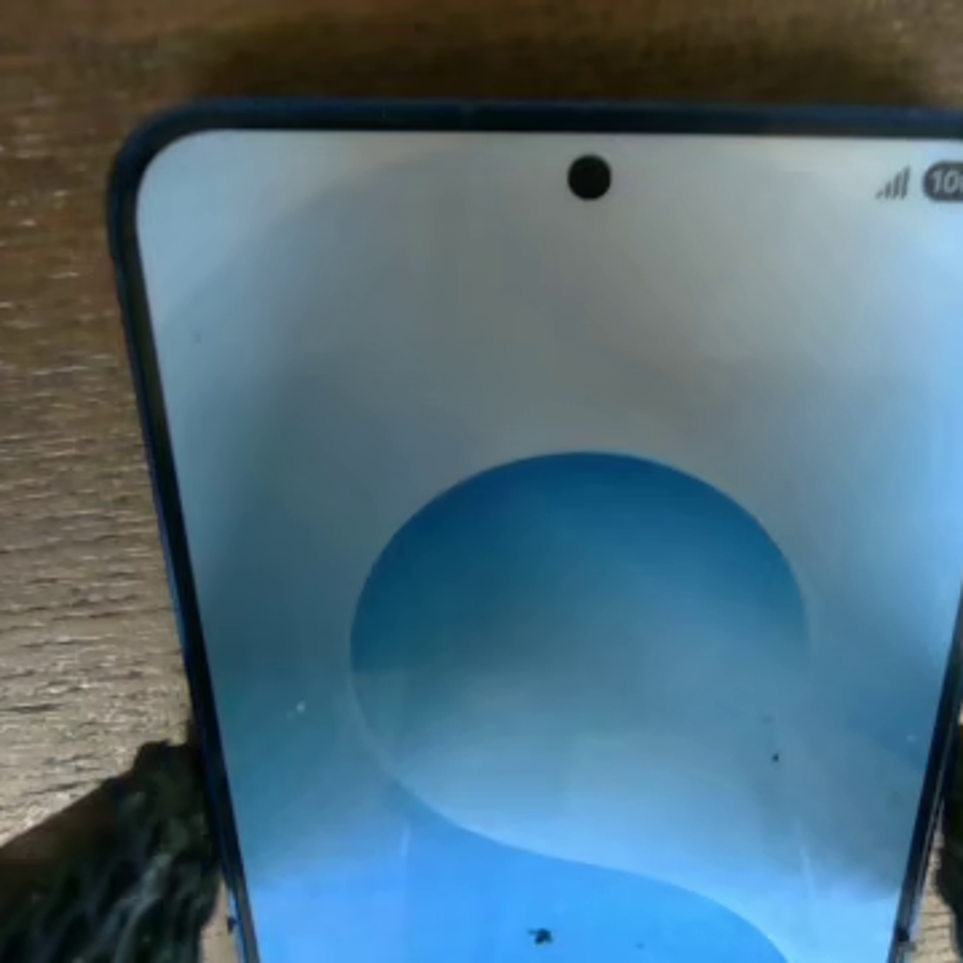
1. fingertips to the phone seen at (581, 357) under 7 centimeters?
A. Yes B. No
A. Yes
